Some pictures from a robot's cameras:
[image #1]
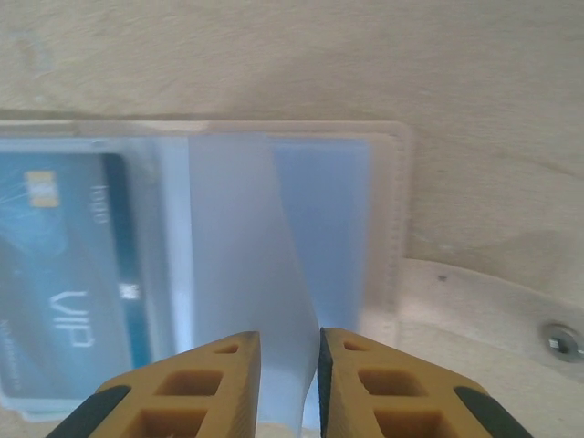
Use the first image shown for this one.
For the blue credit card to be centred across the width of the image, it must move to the right.
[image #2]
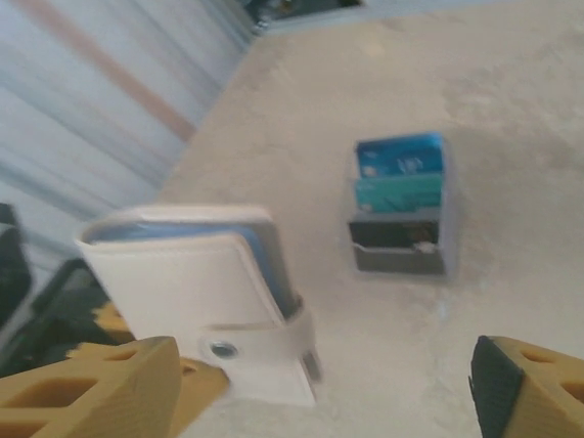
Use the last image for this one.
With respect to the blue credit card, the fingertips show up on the left side of the frame.
